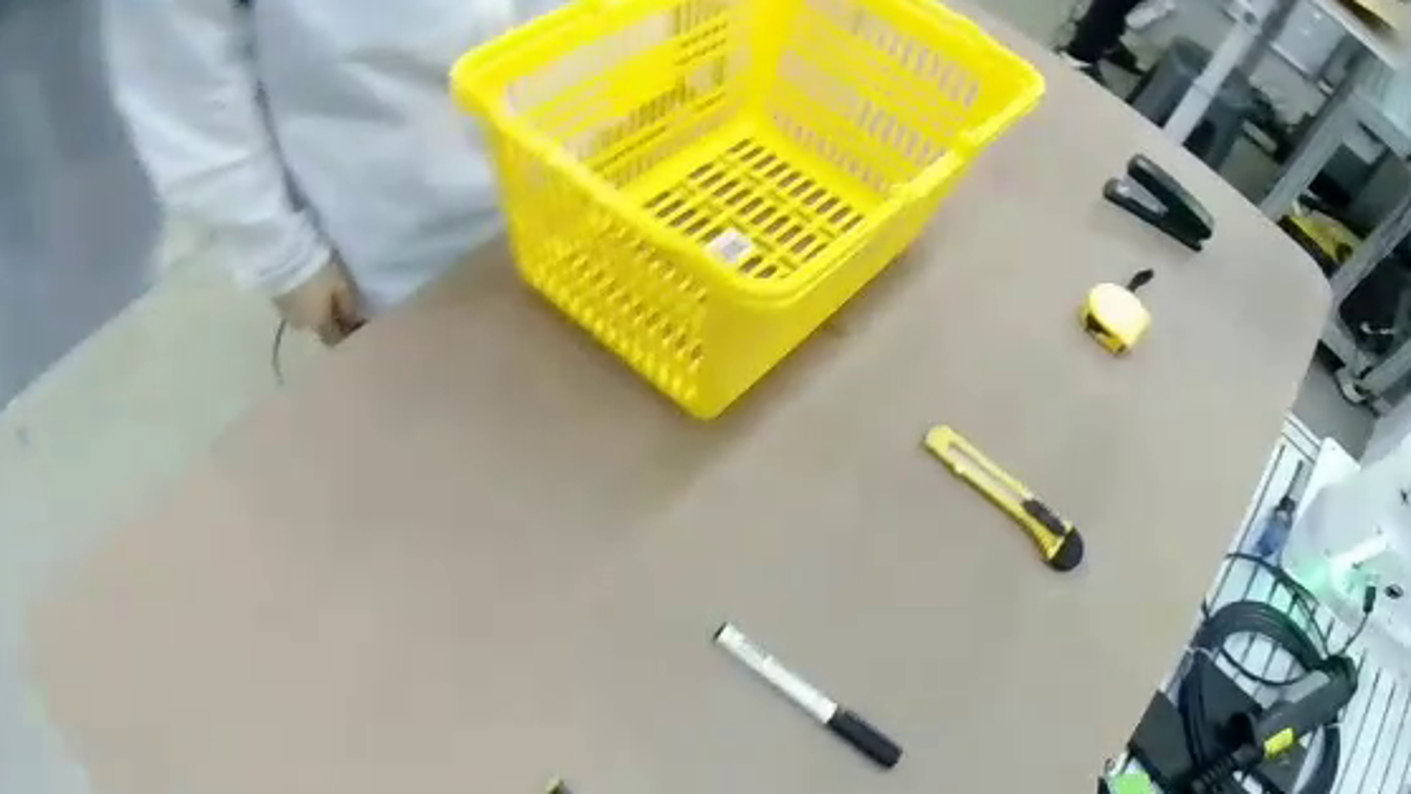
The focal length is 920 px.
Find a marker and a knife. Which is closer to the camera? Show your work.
Marker: at (807, 696), depth ≈ 55.7 cm
Knife: at (1002, 491), depth ≈ 65.2 cm
Comparison: 55.7 < 65.2
Closer: marker
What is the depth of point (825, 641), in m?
0.580
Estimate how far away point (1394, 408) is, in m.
2.090
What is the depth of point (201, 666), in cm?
47.8
